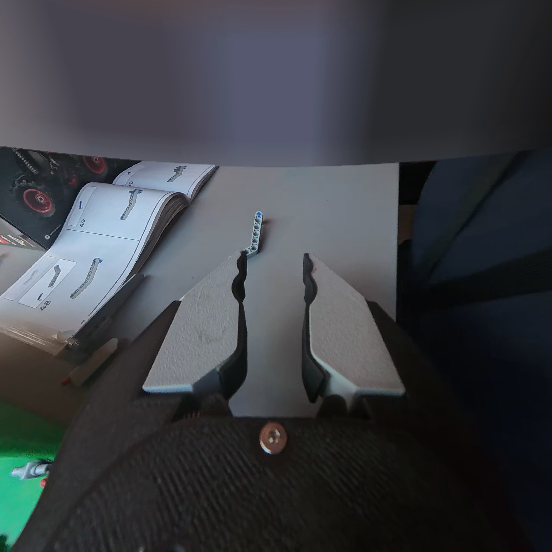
Need the farther of pixel column 182, row 358 and pixel column 532, row 466 from the camera. Answer in a sentence.
Seen from the camera, of pixel column 182, row 358 and pixel column 532, row 466 the further one is pixel column 532, row 466.

Pixel column 356, row 364 — depth? Answer in a sentence.
In this image, the depth of pixel column 356, row 364 is roughly 2.7 inches.

Of the two, pixel column 289, row 323 and pixel column 158, row 488, which one is farther back? Answer in a sentence.
When pixel column 289, row 323 and pixel column 158, row 488 are compared by camera distance, the farther is pixel column 289, row 323.

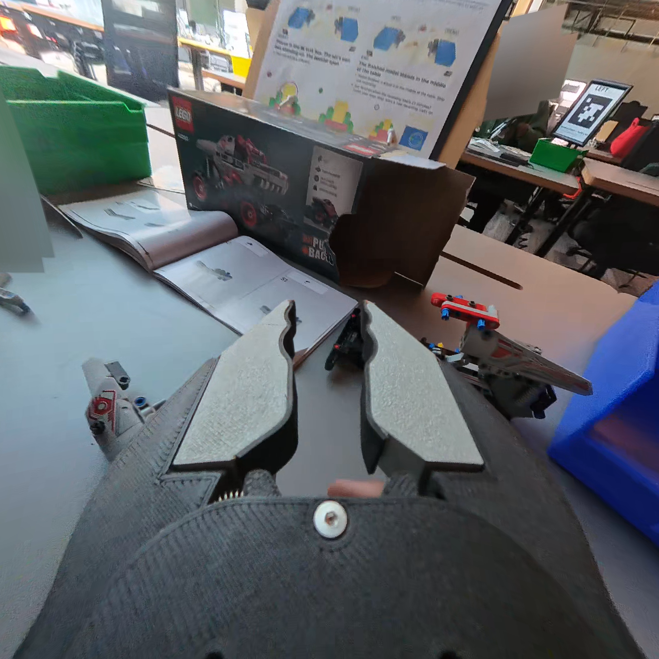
Need the farther of pixel column 621, row 577 and pixel column 540, row 157 from the camera. Answer in a sentence.
Seen from the camera, of pixel column 621, row 577 and pixel column 540, row 157 the further one is pixel column 540, row 157.

Pixel column 141, row 379 — depth? Answer in a sentence.
In this image, the depth of pixel column 141, row 379 is roughly 8.3 inches.

Of the two, pixel column 97, row 409 and pixel column 221, row 429, which one is farther back? Answer in a sentence.
When pixel column 97, row 409 and pixel column 221, row 429 are compared by camera distance, the farther is pixel column 97, row 409.

